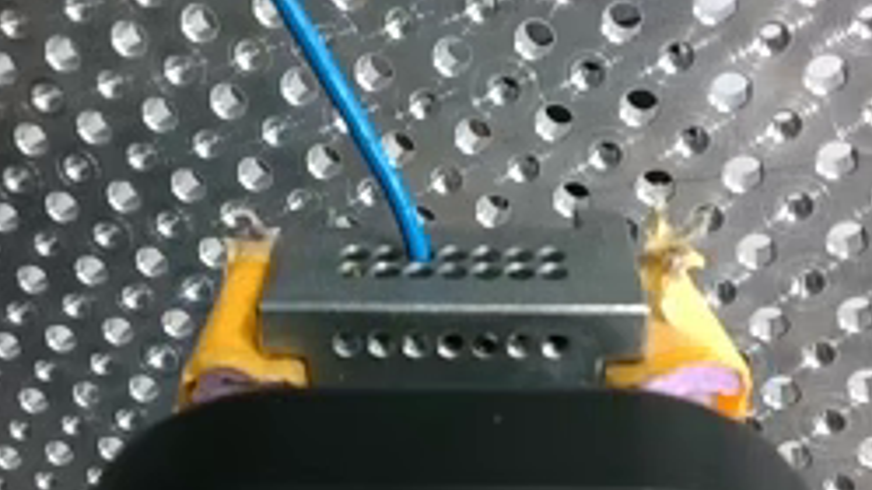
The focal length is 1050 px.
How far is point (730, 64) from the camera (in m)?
0.235
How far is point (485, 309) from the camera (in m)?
0.116
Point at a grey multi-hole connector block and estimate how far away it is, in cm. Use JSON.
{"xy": [516, 313], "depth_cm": 11.5}
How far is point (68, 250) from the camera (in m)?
0.301
